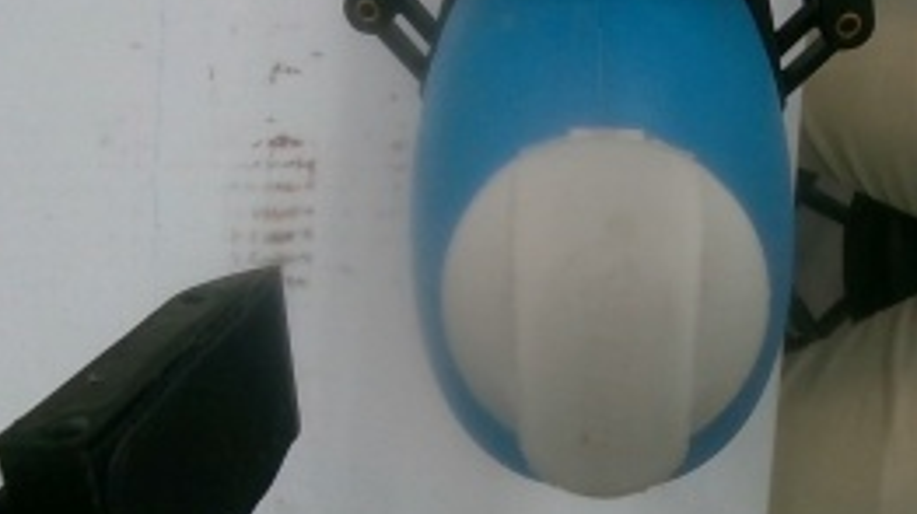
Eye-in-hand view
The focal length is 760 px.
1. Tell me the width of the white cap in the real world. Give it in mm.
approximately 37 millimetres
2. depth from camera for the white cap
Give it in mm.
approximately 79 millimetres
